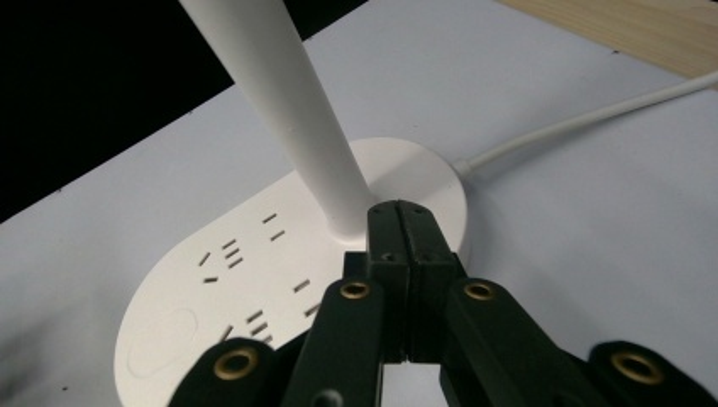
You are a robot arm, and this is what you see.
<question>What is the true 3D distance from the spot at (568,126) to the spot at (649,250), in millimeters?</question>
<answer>That's roughly 75 millimeters.</answer>
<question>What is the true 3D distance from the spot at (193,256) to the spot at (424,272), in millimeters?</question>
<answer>That's roughly 154 millimeters.</answer>
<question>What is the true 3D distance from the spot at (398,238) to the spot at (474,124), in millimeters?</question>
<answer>That's roughly 164 millimeters.</answer>
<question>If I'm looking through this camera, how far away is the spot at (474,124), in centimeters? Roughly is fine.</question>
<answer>That's 23 centimeters.</answer>
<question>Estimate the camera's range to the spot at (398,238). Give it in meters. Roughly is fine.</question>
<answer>Its depth is about 0.09 meters.</answer>
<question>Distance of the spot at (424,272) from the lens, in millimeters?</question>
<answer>Looks like 76 millimeters.</answer>
